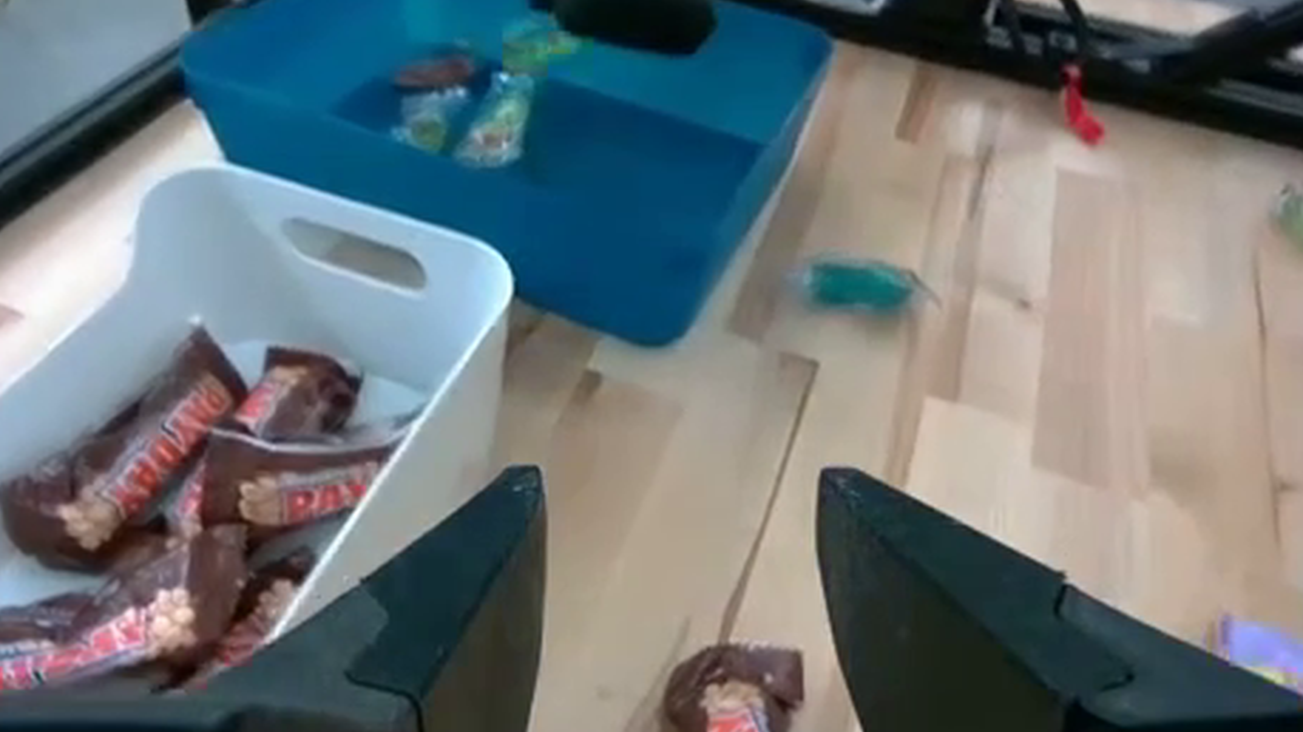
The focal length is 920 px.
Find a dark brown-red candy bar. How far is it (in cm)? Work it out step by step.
Pixel: (72, 506)
Edge pixels: (22, 549), (239, 379)
Size in pixels = √((239 − 22)² + (549 − 379)²) = 276 px
Real size ≈ 8.5 cm
Depth = focal length × real size / size in pixels = 920 × 8.5 / 276 = 28.3 cm
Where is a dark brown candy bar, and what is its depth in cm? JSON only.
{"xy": [282, 483], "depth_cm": 27.6}
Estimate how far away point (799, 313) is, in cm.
40.2
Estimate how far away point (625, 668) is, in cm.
28.7
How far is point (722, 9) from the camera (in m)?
0.458
